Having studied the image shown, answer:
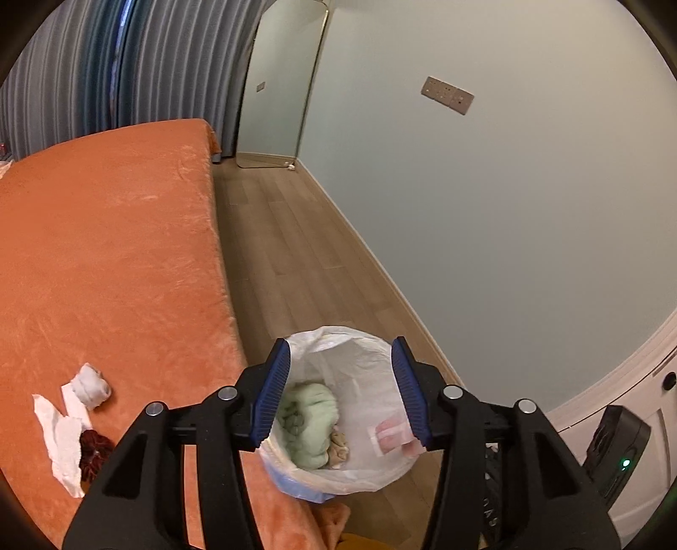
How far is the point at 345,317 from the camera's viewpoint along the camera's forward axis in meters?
1.096

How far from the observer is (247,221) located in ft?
4.371

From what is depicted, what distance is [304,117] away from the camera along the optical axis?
1739 mm

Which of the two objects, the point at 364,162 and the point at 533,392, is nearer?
the point at 533,392

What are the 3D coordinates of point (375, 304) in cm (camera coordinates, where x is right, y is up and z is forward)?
(16.7, -13.8, 119.1)

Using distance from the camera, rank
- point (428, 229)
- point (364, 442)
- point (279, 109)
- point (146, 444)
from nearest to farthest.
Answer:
point (146, 444) < point (364, 442) < point (428, 229) < point (279, 109)

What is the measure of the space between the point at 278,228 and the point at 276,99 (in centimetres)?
106.4

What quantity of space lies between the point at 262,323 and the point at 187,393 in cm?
66.7

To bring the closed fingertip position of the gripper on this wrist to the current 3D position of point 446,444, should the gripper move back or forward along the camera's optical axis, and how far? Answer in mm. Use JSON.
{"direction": "back", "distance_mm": 65}

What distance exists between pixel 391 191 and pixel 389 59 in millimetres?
707

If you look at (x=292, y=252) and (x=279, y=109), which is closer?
(x=292, y=252)

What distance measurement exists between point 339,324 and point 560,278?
33.29 inches

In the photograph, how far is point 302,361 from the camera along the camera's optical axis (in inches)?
15.17

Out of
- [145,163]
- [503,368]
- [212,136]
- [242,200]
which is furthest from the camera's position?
[242,200]

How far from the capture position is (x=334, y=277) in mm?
1240

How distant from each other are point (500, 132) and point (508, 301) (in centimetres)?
56.7

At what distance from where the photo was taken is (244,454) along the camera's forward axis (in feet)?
0.856

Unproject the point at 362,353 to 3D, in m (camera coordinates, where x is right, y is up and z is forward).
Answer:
(0.038, -0.131, 0.420)

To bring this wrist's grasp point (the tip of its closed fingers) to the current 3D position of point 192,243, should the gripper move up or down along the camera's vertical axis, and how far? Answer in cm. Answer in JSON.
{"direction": "up", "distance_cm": 9.9}

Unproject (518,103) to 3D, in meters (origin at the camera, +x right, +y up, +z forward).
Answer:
(0.571, 0.546, 0.548)

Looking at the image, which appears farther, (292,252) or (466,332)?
(292,252)

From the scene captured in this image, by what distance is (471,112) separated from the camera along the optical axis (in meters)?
0.704

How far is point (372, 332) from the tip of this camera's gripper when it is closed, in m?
0.980

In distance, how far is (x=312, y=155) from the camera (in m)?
1.721

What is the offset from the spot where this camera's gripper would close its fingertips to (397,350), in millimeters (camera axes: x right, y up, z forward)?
(27, -1, -15)

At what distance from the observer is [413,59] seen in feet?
2.715

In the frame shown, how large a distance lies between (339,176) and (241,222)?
63.0 centimetres
